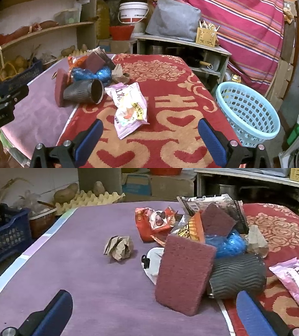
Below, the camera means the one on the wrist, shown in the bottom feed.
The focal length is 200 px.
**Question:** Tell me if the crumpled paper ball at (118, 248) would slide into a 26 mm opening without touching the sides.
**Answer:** No.

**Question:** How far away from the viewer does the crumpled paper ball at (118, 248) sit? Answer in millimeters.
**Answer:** 325 mm.

